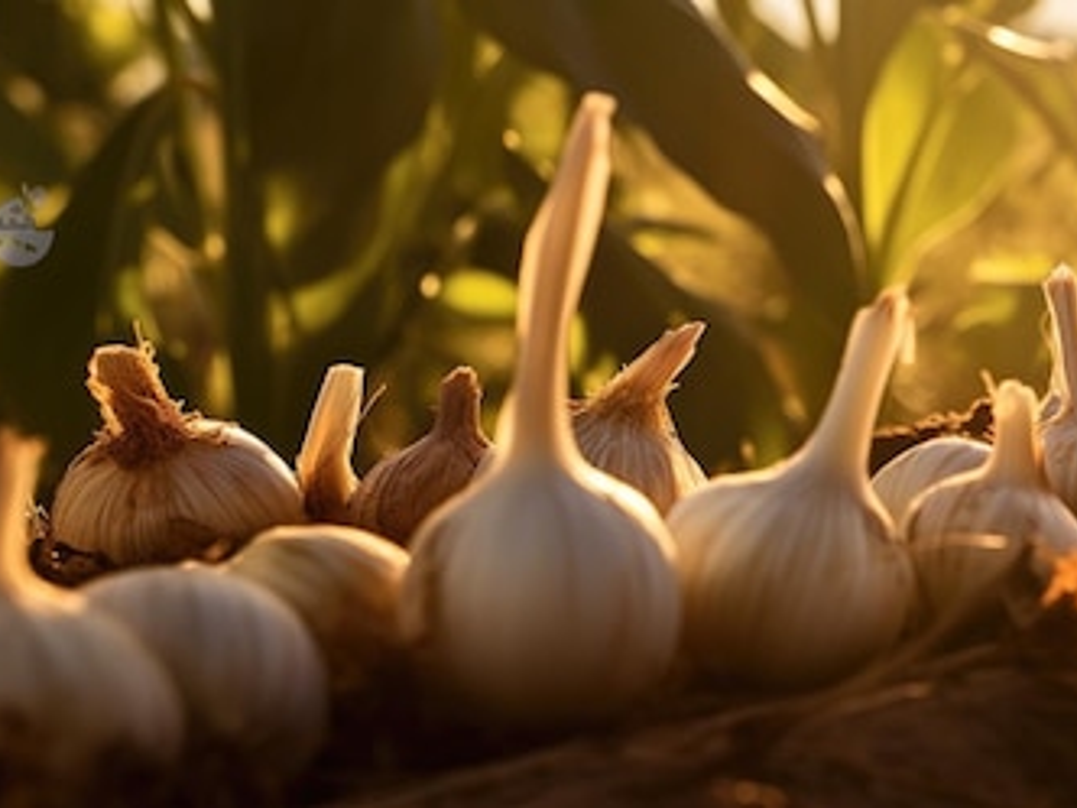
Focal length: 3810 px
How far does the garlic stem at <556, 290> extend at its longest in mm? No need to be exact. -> 73 millimetres
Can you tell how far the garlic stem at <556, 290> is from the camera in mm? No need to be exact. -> 750 millimetres
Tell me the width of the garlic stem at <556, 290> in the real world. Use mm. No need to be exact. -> 12 millimetres
